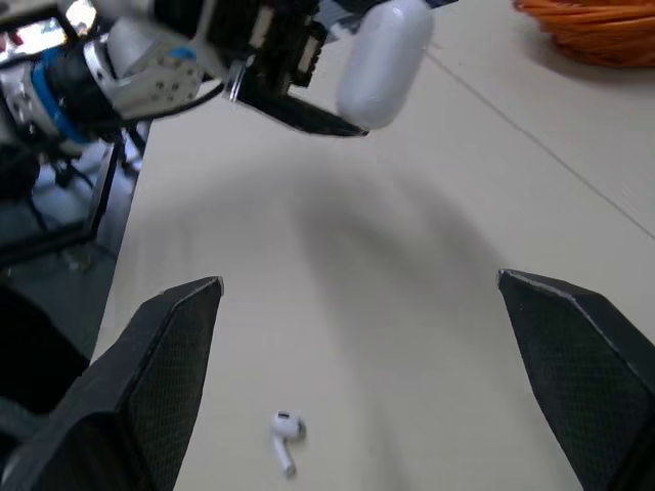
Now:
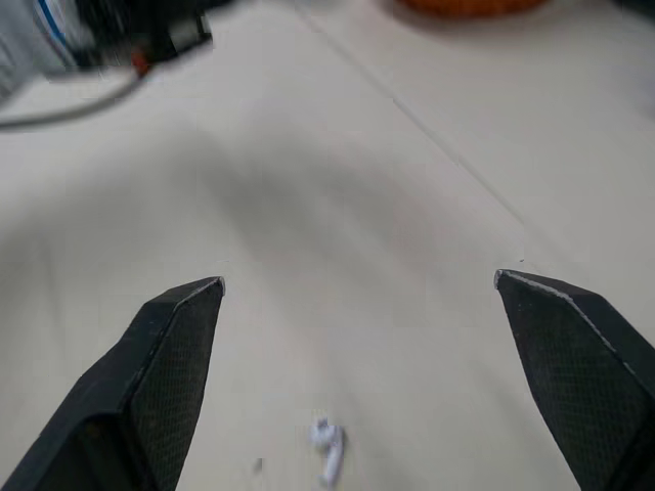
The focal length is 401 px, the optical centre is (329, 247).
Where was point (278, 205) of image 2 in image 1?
[422, 247]
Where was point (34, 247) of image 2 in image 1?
[178, 262]
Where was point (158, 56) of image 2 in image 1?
moved
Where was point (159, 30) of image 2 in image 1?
moved
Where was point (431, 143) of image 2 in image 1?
[613, 193]
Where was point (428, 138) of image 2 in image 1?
[608, 187]
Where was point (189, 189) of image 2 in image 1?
[327, 222]
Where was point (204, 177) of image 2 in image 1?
[343, 210]
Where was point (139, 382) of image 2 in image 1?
on the gripper
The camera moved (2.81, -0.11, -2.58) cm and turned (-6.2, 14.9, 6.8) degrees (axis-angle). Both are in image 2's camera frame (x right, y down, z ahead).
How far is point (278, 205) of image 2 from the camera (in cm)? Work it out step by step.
Same point in image 1: (422, 247)
Lens distortion: small
Corrected for the turn = (422, 247) rotated by (6.2, -14.9, -6.8) degrees = (313, 199)
Parallax in x = 313 - 278 = 35 px
Pixels from centre = 313 - 329 = -16 px
Depth = (focal length × move right - pixels from centre × move ahead) / parallax = (401 × 2.81 - (-16) × (-2.58)) / 35 = (1126.81 - 41.28) / 35 = 1085.53 / 35 = 31.0 cm
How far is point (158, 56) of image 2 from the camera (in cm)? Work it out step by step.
Same point in image 1: it moved, so can't triangulate
Depth ≈ 20.6 cm
